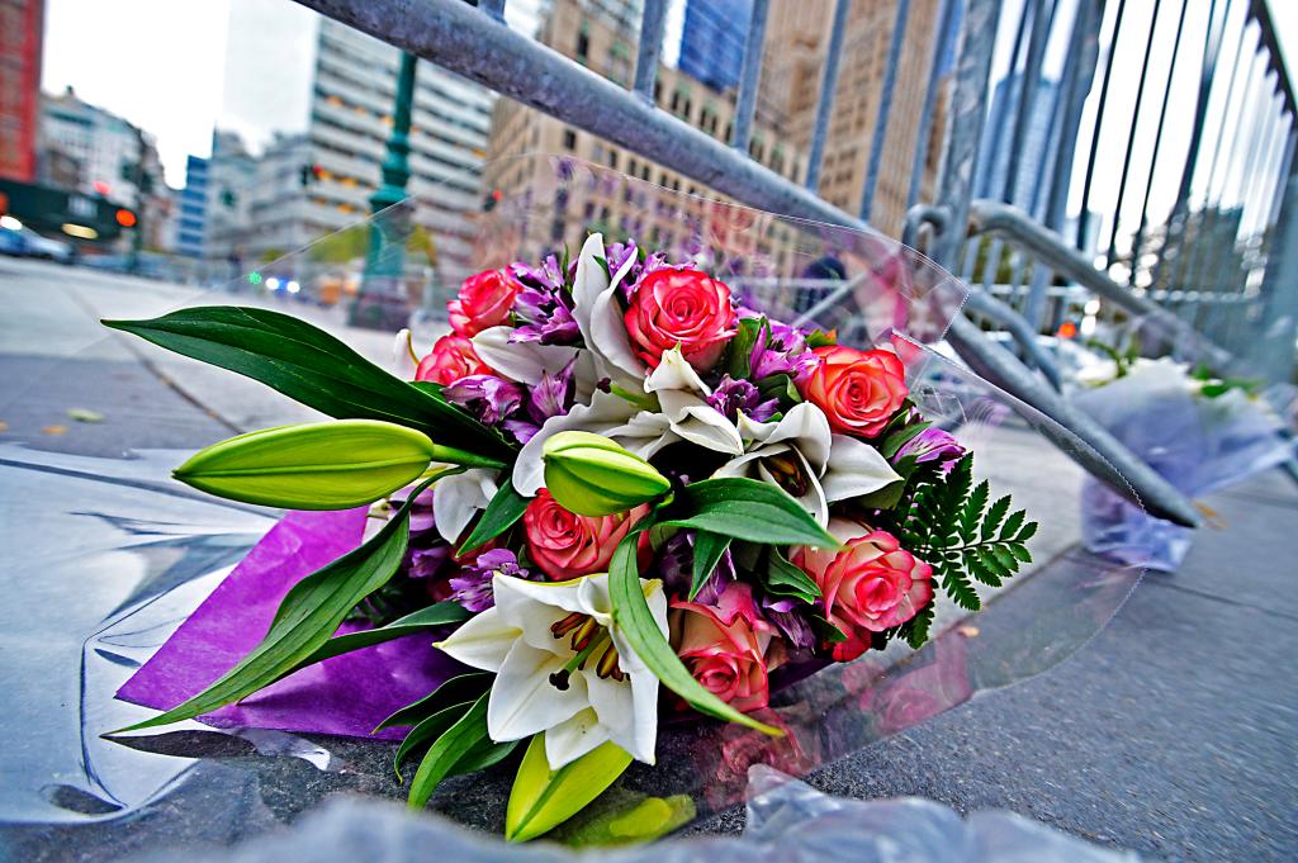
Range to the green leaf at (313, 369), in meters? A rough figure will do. about 0.38 meters
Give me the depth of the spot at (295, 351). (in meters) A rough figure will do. about 0.37 meters
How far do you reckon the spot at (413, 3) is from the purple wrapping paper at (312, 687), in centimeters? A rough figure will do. about 43 centimeters
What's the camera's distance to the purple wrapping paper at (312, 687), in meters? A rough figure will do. about 0.42 meters
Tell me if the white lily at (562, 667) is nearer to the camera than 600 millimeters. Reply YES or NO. YES
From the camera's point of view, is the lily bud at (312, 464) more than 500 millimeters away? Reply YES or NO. NO
